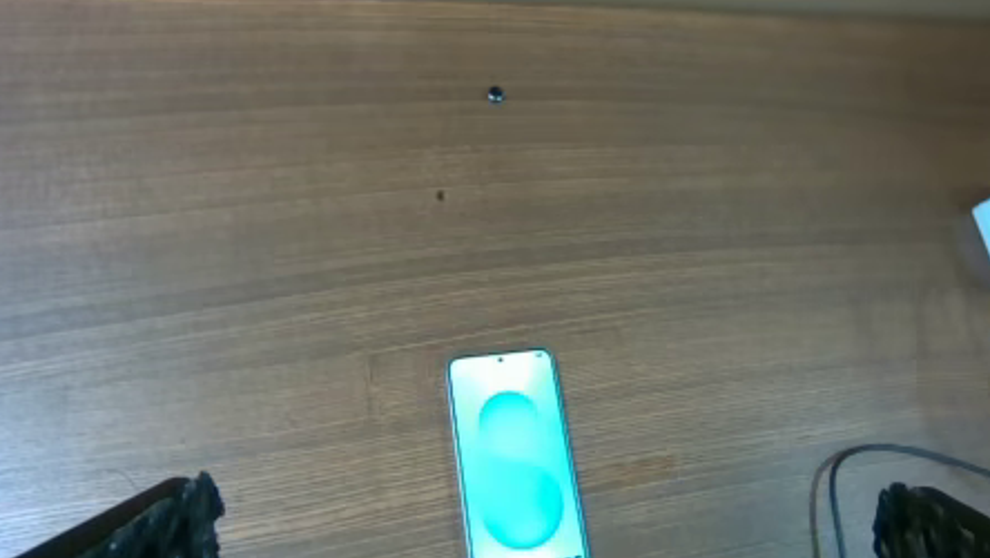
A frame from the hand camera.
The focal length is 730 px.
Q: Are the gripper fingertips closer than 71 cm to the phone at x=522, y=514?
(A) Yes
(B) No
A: (A) Yes
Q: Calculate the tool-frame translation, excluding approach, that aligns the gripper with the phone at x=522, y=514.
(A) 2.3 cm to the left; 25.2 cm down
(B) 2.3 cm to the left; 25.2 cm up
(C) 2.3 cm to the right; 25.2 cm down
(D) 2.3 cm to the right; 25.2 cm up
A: (A) 2.3 cm to the left; 25.2 cm down
